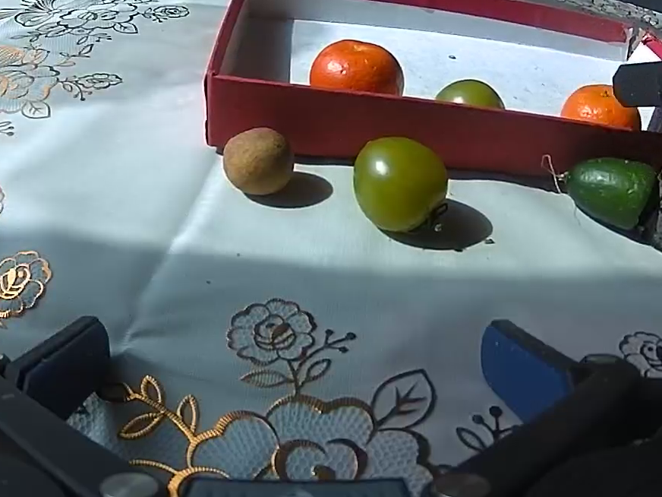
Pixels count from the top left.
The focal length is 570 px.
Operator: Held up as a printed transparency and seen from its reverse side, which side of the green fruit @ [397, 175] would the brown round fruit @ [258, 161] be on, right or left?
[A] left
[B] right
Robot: [B] right
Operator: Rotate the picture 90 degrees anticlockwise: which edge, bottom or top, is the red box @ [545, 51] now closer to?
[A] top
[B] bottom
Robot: [A] top
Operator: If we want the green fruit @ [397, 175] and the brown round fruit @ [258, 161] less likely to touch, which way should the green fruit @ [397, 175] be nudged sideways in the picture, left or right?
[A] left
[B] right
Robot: [B] right
